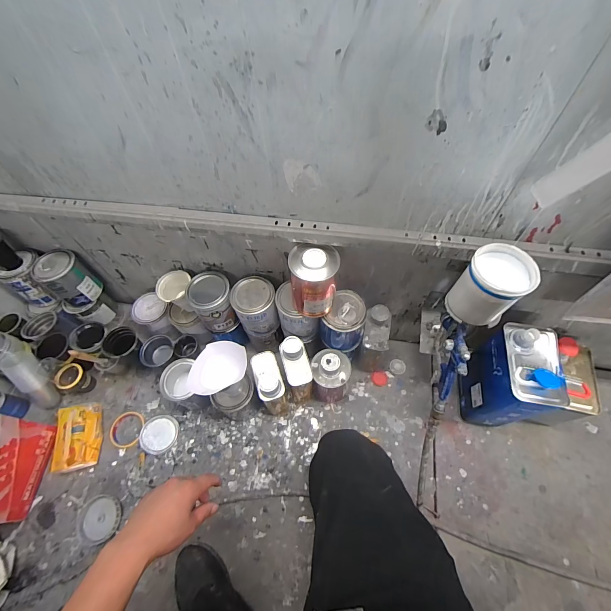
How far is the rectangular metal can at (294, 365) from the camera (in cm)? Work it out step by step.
Endpoints: (289, 336), (306, 402)
Real span ≈ 17.5 cm
Span in pixels = √((306 − 289)² + (402 − 336)²) = 68 px
Focal length ≈ 310 px
Depth = focal length × real span ÷ span in pixels = 310 × 17.5 ÷ 68 = 79.8 cm
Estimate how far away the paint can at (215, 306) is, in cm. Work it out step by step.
Endpoints: (204, 271), (219, 333)
Real span ≈ 16.5 cm
Span in pixels = √((219 − 204)² + (333 − 271)²) = 64 px
Depth = focal length × real span ÷ span in pixels = 310 × 16.5 ÷ 64 = 79.9 cm
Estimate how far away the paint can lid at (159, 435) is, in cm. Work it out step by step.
Endpoints: (139, 436), (178, 436)
Real span ≈ 10.7 cm
Span in pixels = 178 − 139 = 39 px
Depth = focal length × real span ÷ span in pixels = 310 × 10.7 ÷ 39 = 85.1 cm
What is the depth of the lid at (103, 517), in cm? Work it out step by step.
Endpoints: (100, 495), (100, 544)
Real span ≈ 11.9 cm
Span in pixels = 544 − 495 = 49 px
Depth = focal length × real span ÷ span in pixels = 310 × 11.9 ÷ 49 = 75.3 cm
